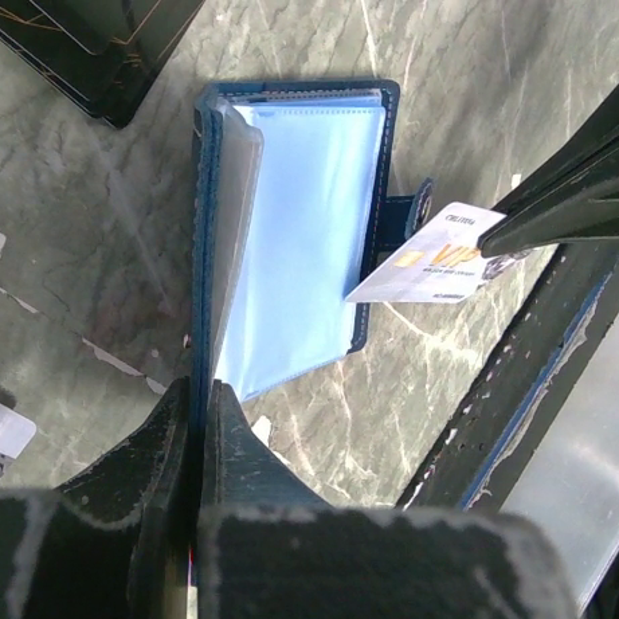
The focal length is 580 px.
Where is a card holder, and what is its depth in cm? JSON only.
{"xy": [300, 222], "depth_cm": 19.2}
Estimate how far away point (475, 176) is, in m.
0.258
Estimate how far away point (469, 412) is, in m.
0.330
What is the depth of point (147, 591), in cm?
5.4
